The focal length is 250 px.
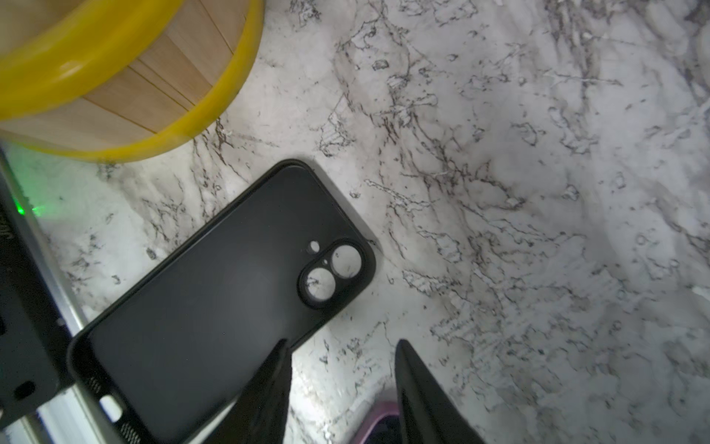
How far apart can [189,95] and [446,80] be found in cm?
13.2

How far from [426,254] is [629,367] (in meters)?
0.126

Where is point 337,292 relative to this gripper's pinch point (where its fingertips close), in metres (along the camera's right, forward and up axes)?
(-0.003, 0.038, 0.012)

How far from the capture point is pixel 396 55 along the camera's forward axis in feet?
0.455

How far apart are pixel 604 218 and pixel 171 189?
239mm

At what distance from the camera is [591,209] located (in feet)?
0.453

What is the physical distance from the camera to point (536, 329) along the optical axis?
13.5 cm

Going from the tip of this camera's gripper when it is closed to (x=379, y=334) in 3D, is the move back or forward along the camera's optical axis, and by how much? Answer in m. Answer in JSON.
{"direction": "forward", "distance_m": 0.039}

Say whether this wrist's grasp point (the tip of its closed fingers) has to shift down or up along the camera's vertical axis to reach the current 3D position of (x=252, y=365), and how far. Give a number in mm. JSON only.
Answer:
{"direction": "down", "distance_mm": 23}

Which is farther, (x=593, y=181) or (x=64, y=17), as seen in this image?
(x=593, y=181)

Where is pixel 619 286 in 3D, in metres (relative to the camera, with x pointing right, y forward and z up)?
(0.152, 0.137, -0.037)

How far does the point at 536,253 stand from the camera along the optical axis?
13.7 centimetres

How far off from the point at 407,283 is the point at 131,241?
0.490ft

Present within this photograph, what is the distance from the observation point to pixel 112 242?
13.2cm

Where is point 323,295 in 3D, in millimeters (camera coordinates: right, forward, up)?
(-11, 133, -41)

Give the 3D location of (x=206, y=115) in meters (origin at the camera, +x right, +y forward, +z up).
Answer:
(-0.072, 0.128, 0.047)

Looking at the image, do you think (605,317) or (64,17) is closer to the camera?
(64,17)

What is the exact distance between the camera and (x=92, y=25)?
7.4 cm

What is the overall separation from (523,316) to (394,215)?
0.288 feet

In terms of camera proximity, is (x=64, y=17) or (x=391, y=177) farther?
(x=391, y=177)

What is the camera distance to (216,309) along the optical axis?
0.424 feet

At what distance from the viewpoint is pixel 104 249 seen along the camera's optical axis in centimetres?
13.2

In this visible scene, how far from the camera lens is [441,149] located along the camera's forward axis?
0.137m

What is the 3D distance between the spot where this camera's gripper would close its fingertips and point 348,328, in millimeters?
39

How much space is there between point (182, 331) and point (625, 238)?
0.803 ft
